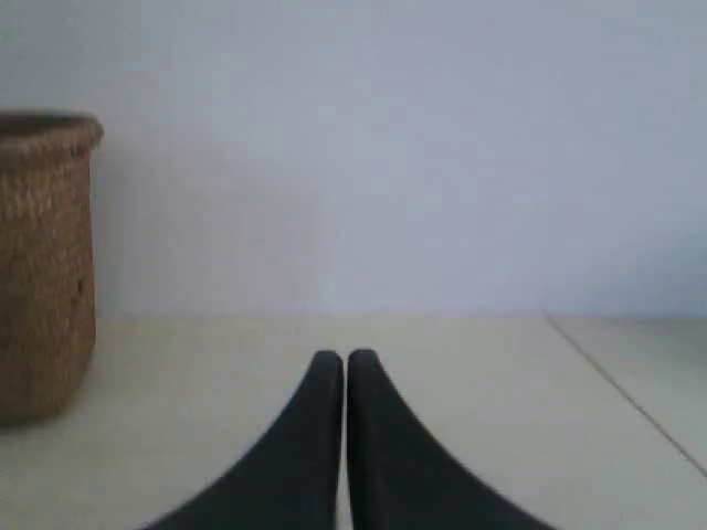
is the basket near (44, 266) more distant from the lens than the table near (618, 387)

no

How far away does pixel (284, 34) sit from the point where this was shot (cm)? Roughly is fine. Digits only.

58

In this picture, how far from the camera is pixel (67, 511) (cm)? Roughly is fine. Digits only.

39

